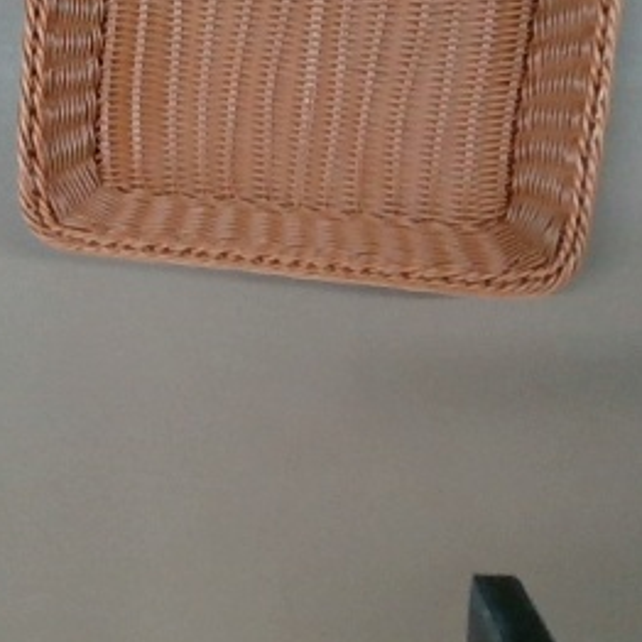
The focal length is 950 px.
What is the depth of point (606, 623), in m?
0.668
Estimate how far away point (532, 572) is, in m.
0.664
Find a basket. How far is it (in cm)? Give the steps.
Pixel: (309, 62)
Edge pixels: (24, 33), (609, 95)
Size in pixels = √((609 − 24)² + (95 − 33)²) = 588 px
Real size ≈ 34.4 cm
Distance = focal length × real size ÷ size in pixels = 950 × 34.4 ÷ 588 = 55.6 cm
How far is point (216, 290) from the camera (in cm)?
64.1
